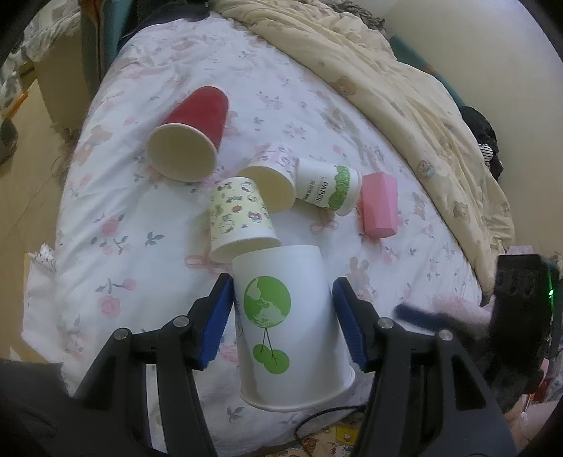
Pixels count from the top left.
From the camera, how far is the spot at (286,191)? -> Roughly 23.0 cm
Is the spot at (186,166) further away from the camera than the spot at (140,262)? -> Yes
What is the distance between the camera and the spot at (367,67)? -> Roughly 47.5 cm
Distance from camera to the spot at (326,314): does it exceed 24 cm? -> No
